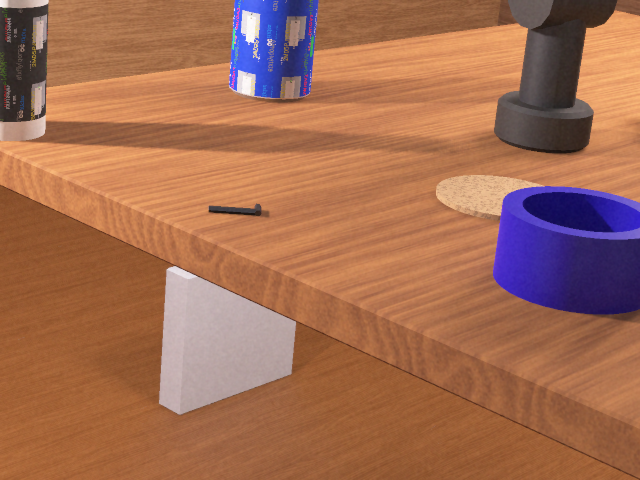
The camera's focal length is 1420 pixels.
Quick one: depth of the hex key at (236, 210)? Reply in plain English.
The scene depth at the hex key at (236, 210) is 964 mm.

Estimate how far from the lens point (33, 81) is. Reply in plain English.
The distance from the camera to point (33, 81) is 1074 mm.

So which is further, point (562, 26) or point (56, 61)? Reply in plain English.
Out of point (562, 26) and point (56, 61), the one further from the camera is point (56, 61).

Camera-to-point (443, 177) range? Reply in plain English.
From the viewpoint of this photo, point (443, 177) is 1091 mm away.

